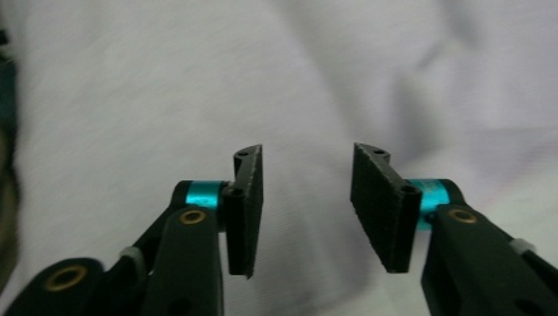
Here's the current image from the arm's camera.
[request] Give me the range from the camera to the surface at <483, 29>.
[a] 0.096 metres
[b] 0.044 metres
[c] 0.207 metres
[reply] [c]
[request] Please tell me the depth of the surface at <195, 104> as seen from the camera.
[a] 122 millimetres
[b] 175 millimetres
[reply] [b]
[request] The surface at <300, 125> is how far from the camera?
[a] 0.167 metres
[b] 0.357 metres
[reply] [a]
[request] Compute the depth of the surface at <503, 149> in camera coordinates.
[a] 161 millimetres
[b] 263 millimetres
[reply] [a]
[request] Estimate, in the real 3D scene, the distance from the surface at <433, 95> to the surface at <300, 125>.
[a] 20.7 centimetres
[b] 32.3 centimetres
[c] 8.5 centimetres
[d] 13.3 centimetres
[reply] [c]
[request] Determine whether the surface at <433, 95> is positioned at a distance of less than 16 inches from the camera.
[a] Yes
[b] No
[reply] [a]
